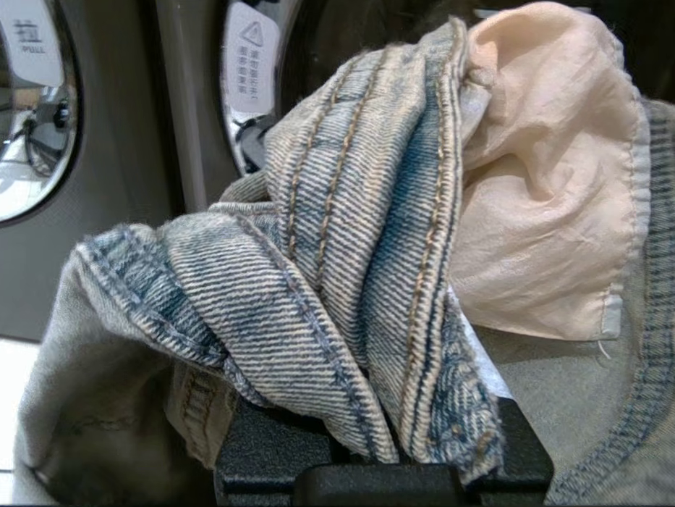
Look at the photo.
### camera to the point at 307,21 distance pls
Approximately 0.405 m.

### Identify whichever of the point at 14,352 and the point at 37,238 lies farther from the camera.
The point at 14,352 is the farther one.

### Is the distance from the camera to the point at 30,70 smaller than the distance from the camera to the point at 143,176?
Yes.

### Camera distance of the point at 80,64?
0.486 m.

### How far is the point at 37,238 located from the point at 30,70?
About 0.270 m apart.

